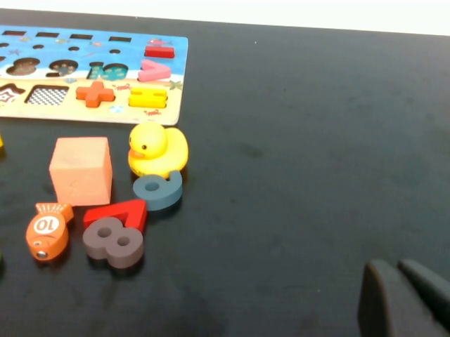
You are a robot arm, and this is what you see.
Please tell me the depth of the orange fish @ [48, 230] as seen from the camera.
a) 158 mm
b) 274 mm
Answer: b)
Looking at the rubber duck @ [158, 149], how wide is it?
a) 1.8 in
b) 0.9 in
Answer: a)
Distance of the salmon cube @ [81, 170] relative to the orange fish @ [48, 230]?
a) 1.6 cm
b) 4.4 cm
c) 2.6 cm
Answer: b)
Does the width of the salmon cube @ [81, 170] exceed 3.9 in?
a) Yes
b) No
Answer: b)
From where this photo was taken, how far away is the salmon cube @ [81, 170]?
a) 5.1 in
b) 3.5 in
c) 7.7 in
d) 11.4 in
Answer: d)
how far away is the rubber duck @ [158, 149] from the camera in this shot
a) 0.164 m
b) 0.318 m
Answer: b)
